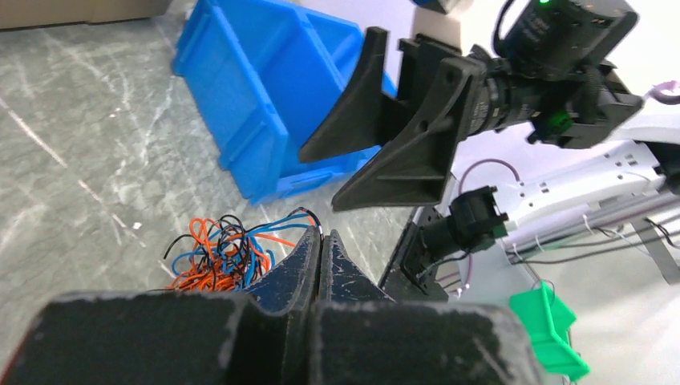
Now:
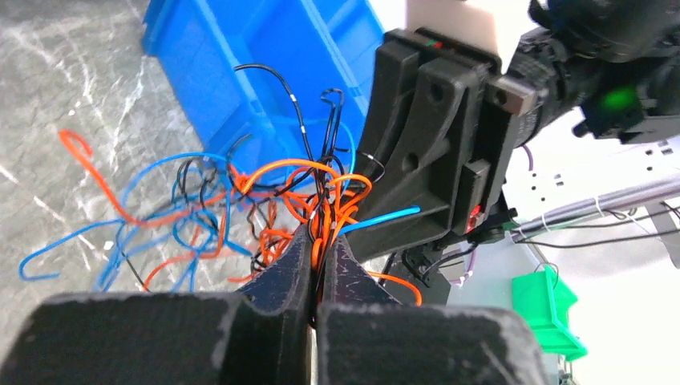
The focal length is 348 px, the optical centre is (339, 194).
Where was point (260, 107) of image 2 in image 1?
[273, 110]
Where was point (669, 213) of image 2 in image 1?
[655, 229]
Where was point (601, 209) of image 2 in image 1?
[590, 227]
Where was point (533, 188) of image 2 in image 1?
[522, 195]
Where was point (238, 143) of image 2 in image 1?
[252, 144]
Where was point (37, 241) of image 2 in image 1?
[79, 216]
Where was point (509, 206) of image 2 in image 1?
[500, 212]
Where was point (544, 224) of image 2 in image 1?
[538, 245]
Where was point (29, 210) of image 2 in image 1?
[74, 190]
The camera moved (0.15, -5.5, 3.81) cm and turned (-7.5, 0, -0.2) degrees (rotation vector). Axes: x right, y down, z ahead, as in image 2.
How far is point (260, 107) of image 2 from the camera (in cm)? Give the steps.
Same point in image 1: (273, 110)
Lens distortion: small
Without the rotation = (273, 110) rotated by (7.5, 0, 0.2) degrees = (271, 60)
Shift in y = 60 - 107 = -47 px
Pixels from centre = 60 - 194 = -134 px
Depth = (focal length · move down - pixels from centre · move ahead) / shift = (348 · (-5.5) - (-134) · 3.81) / (-47) = (-1914 - (-510.54)) / (-47) = -1403.46 / (-47) = 29.9 cm
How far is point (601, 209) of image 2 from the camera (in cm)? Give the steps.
Same point in image 1: (590, 227)
Lens distortion: small
Without the rotation = (590, 227) rotated by (7.5, 0, 0.2) degrees = (589, 182)
Shift in y = 182 - 209 = -27 px
Pixels from centre = 182 - 194 = -12 px
Depth = (focal length · move down - pixels from centre · move ahead) / shift = (348 · (-5.5) - (-12) · 3.81) / (-27) = (-1914 - (-45.72)) / (-27) = -1868.28 / (-27) = 69.2 cm
